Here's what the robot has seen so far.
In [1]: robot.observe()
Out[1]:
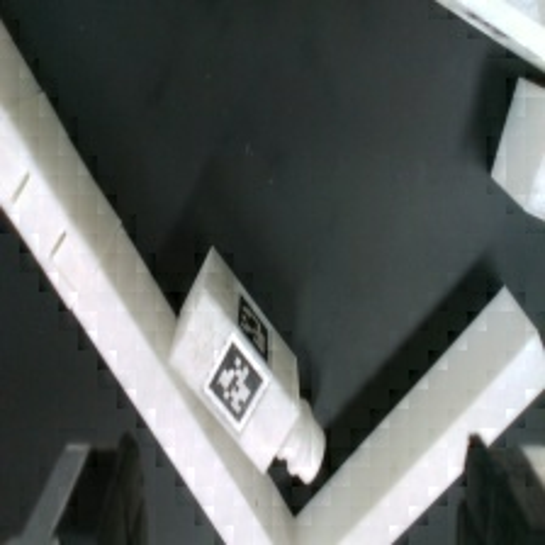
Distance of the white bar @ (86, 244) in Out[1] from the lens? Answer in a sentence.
It's 18 centimetres away.
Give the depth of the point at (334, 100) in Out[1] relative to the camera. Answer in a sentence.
I'd estimate 19 centimetres.
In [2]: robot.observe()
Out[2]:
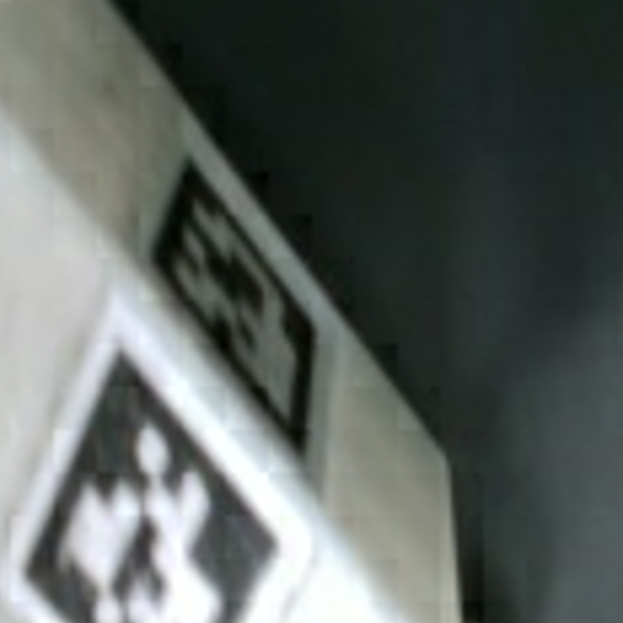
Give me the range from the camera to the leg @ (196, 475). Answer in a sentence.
The leg @ (196, 475) sits about 9 centimetres away.
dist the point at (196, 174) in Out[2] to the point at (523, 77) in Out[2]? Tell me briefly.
Somewhere around 4 centimetres.
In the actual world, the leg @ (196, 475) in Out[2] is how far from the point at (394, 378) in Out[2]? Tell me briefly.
About 4 centimetres apart.
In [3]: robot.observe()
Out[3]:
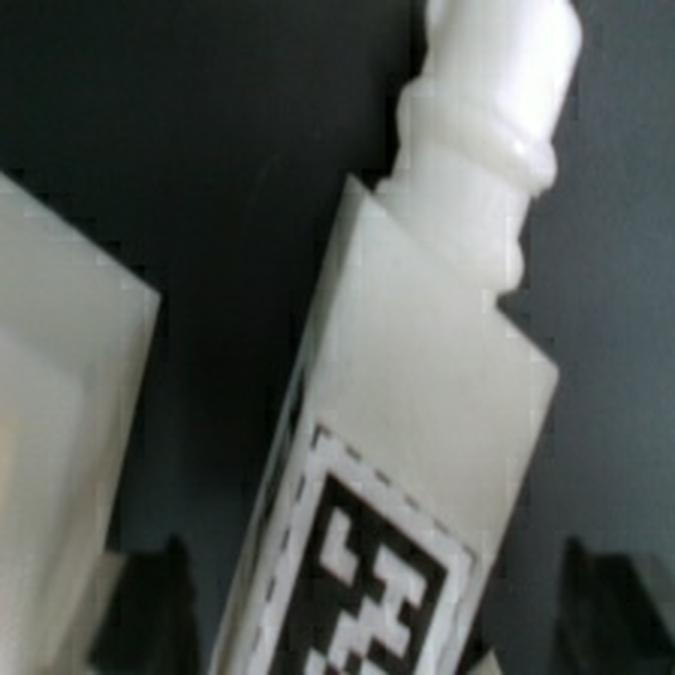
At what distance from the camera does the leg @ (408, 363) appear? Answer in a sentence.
It's roughly 6 centimetres from the lens.
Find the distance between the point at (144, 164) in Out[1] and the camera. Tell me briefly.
Maybe 20 centimetres.
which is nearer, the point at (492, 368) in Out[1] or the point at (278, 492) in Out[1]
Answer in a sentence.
Pretty sure it's the point at (492, 368) in Out[1].
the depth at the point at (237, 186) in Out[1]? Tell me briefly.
Somewhere near 20 centimetres.
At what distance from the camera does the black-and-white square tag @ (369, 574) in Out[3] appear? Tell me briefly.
Roughly 7 centimetres from the viewpoint.
